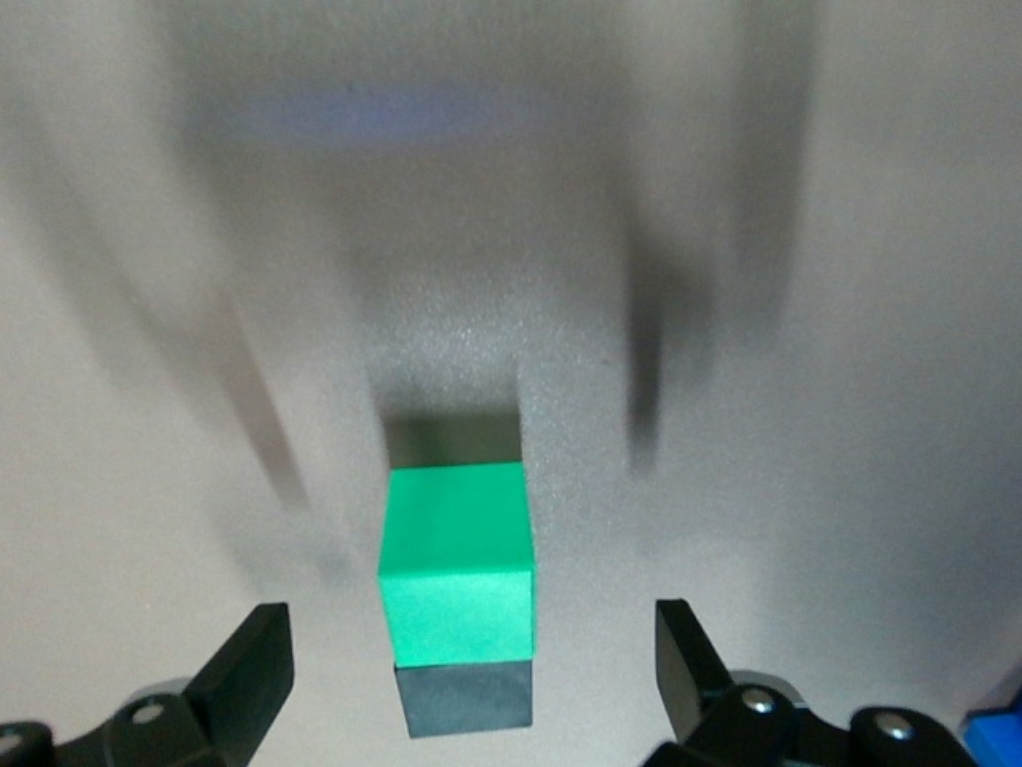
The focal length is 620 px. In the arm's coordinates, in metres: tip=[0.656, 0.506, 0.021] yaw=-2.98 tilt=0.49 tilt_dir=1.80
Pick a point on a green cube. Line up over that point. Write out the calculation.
Green cube: at (459, 560)
Going straight down, the gripper lands at: (474, 611)
Error right in the picture ≈ -0.002 m
Error up in the picture ≈ 0.032 m
Picture right, in the arm's axes = (cos(yaw), sin(yaw)) = (cos(-2.98), sin(-2.98)) = (-0.987, -0.161)
Picture up, in the arm's axes = (-sin(yaw), cos(yaw)) = (0.161, -0.987)
Move = error right × picture right + error up × picture up = -0.002 × (-0.987, -0.161) + 0.032 × (0.161, -0.987) = (0.007, -0.031) m
Target = tip + move = (0.656, 0.506) + (0.007, -0.031) = (0.663, 0.475) m
Distance to move = √(0.007² + (-0.031)²) = 0.032 m
Already lined up (within 0.02 m)? 0.032 ≥ 0.02, so no
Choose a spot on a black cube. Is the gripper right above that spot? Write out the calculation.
Black cube: at (465, 697)
Going straight down, the gripper lands at: (474, 611)
Error right in the picture ≈ -0.004 m
Error up in the picture ≈ -0.037 m
Picture right, in the arm's axes = (cos(yaw), sin(yaw)) = (cos(-2.98), sin(-2.98)) = (-0.987, -0.161)
Picture up, in the arm's axes = (-sin(yaw), cos(yaw)) = (0.161, -0.987)
Move = error right × picture right + error up × picture up = -0.004 × (-0.987, -0.161) + (-0.037) × (0.161, -0.987) = (-0.002, 0.037) m
Target = tip + move = (0.656, 0.506) + (-0.002, 0.037) = (0.654, 0.543) m
Distance to move = √((-0.002)² + 0.037²) = 0.037 m
Lined up (within 0.02 m)? 0.037 ≥ 0.02, so no
